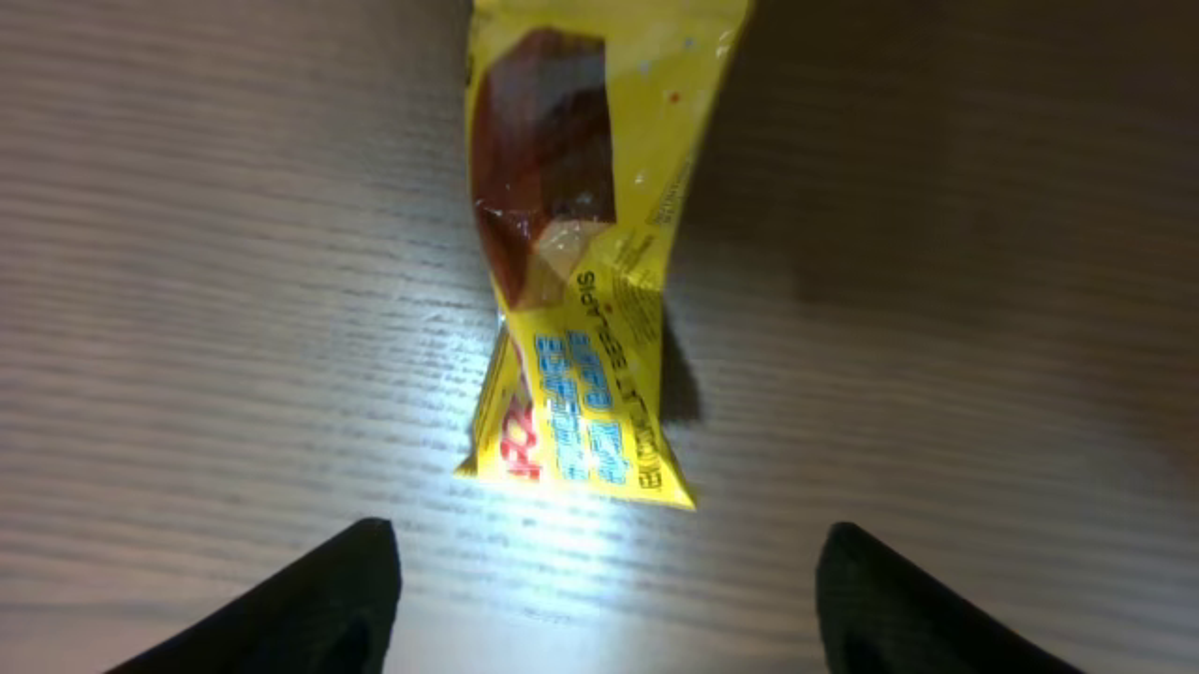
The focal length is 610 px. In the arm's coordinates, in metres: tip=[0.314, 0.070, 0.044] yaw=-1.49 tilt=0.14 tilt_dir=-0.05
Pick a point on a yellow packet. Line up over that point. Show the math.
Yellow packet: pixel (596, 72)
Going straight down, the gripper lands at: (598, 467)
Offset right in the image: about 0.000 m
Offset up in the image: about 0.072 m
Image right, in the arm's axes = (cos(yaw), sin(yaw)) = (cos(-1.49), sin(-1.49)) = (0.081, -0.997)
Image up, in the arm's axes = (-sin(yaw), cos(yaw)) = (0.997, 0.081)
Move = offset right * image right + offset up * image up = 0.000 * (0.081, -0.997) + 0.072 * (0.997, 0.081) = (0.072, 0.006) m
Target = tip + move = (0.314, 0.070) + (0.072, 0.006) = (0.386, 0.076) m
Distance to move = sqrt(0.072^2 + 0.006^2) = 0.072 m
Lined up to begin with (within 0.02 m)? 0.072 >= 0.02, so no
